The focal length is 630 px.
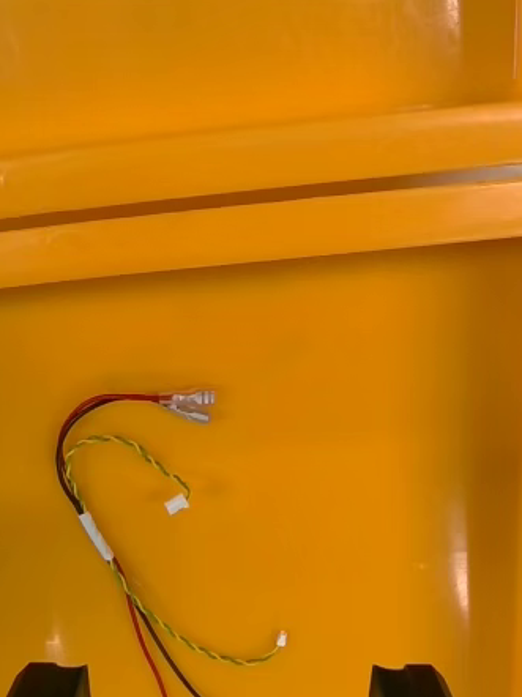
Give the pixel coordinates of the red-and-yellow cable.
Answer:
[96, 533]

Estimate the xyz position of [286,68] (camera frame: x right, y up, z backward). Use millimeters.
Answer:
(8, 95, -215)

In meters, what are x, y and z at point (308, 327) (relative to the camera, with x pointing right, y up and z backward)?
(0.018, 0.008, -0.239)

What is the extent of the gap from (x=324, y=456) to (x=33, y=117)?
16.7 cm

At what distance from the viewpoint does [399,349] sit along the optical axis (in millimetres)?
242

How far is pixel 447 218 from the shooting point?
160mm

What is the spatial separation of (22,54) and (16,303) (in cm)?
8.7

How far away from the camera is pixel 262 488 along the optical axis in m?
0.257

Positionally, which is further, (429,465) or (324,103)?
(429,465)

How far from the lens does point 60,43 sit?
0.211 m

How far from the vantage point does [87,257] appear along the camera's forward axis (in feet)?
0.533

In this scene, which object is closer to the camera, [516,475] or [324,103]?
[324,103]

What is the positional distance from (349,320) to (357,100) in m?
0.077

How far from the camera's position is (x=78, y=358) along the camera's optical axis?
240 mm

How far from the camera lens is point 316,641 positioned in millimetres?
278

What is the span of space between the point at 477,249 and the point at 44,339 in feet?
0.544

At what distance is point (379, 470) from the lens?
0.256 meters

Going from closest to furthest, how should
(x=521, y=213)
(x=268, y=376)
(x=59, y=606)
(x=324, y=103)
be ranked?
1. (x=521, y=213)
2. (x=324, y=103)
3. (x=268, y=376)
4. (x=59, y=606)
